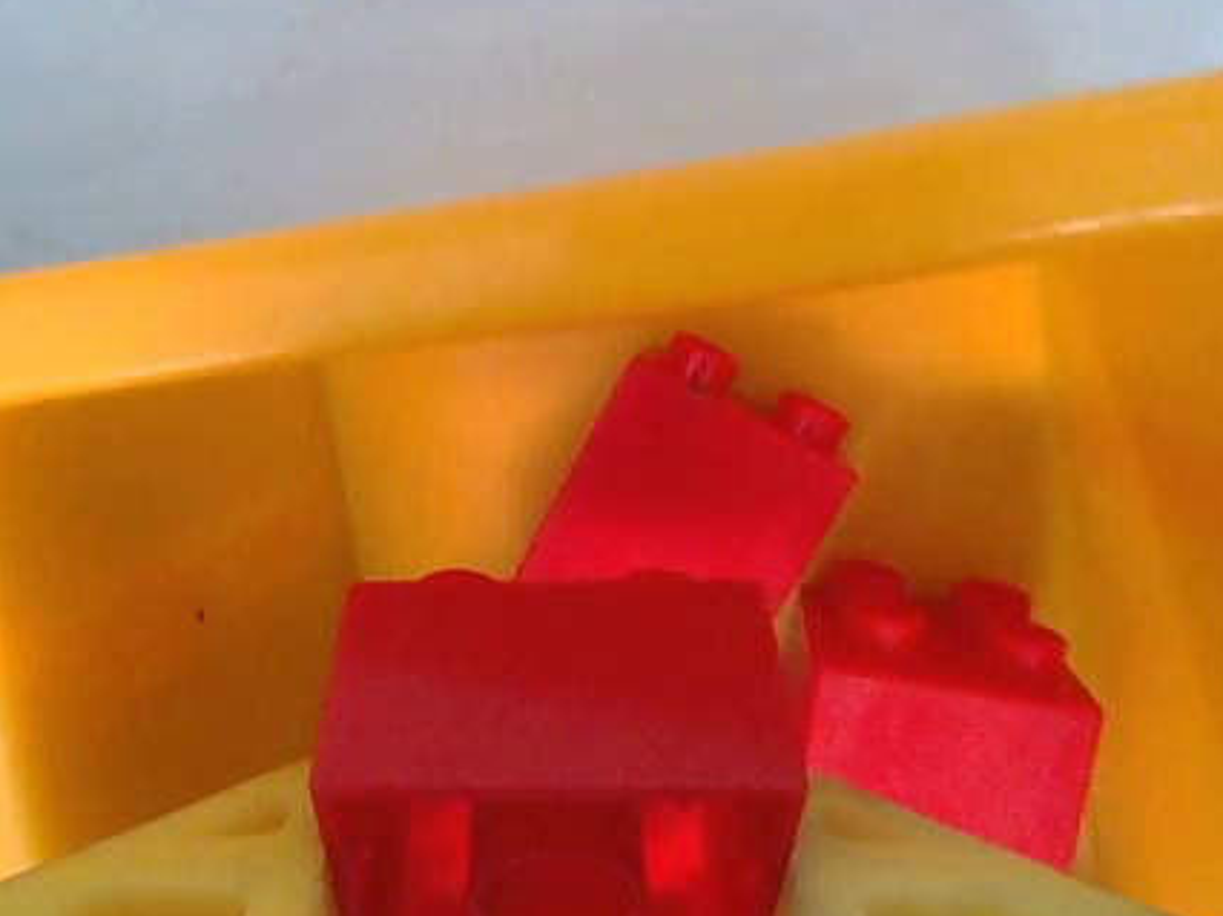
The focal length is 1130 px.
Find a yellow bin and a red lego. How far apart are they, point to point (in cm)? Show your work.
Yellow bin: at (1138, 337), depth ~ 11.9 cm
Red lego: at (558, 768), depth ~ 7.2 cm
Difference across the image ~ 6.9 cm
Depth difference = 11.9 - 7.2 = 4.7 cm
Distance = sqrt(difference across the image**2 + depth difference**2) = sqrt(6.9**2 + 4.7**2) = 8.3 cm
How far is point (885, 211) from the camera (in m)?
0.077
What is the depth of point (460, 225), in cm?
8.2
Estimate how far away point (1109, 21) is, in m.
0.142
